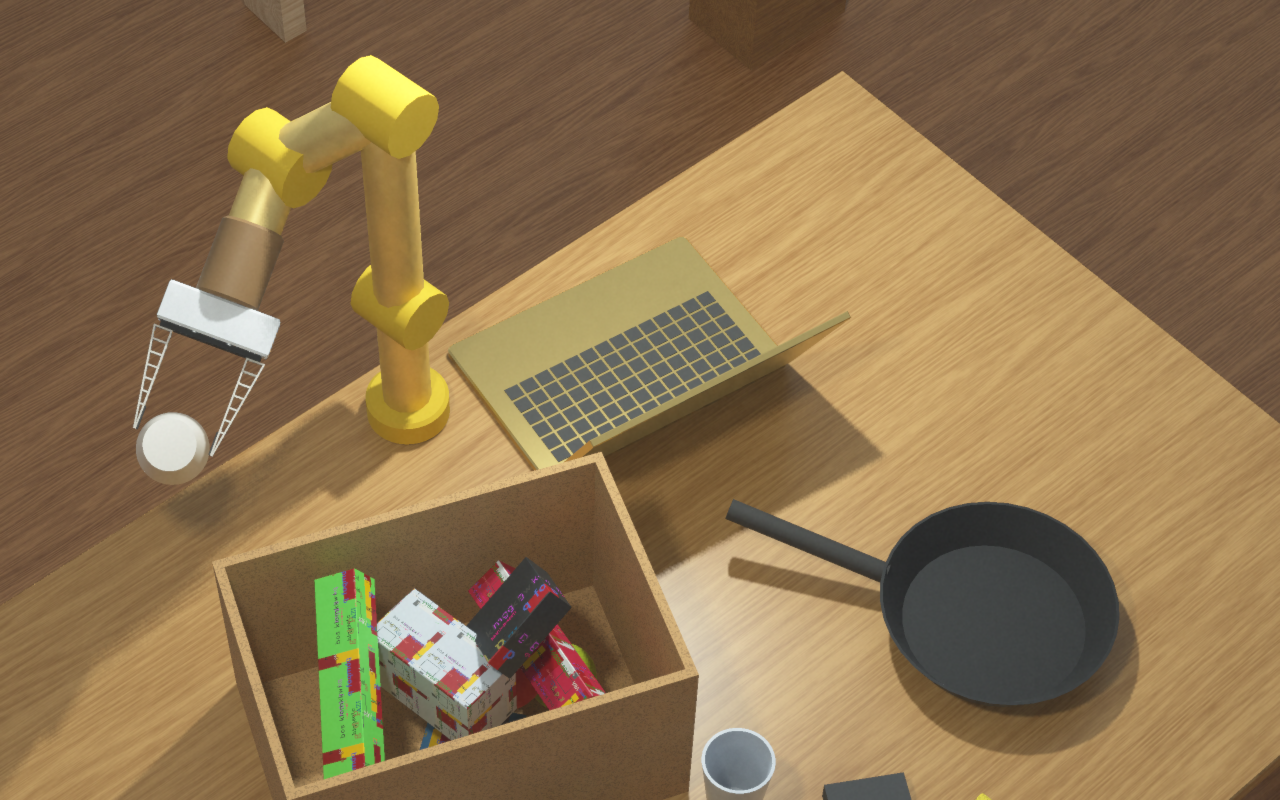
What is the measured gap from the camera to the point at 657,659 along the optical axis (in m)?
2.360

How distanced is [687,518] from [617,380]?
0.608ft

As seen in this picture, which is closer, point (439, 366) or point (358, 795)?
point (358, 795)

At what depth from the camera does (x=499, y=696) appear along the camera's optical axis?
232.5cm

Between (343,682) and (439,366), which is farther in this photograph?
(439,366)

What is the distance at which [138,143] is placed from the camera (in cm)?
393.8

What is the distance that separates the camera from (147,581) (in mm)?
2556

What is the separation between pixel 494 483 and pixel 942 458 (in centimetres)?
55.0

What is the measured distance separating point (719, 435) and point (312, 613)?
0.508 metres

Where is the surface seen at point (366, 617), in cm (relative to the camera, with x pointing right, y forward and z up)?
(-25.1, 231.1, -20.0)

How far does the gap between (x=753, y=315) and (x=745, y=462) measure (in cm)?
20.0

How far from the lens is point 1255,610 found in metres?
2.570

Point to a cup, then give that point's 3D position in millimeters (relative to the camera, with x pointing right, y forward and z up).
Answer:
(172, 448), at (-427, 2298, -44)

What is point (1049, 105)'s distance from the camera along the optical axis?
4.038 meters

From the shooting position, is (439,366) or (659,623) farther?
(439,366)

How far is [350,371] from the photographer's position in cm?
368.0

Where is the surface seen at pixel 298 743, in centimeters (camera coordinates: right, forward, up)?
(-33.2, 244.6, -33.4)

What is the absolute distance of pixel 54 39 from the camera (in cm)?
406.9
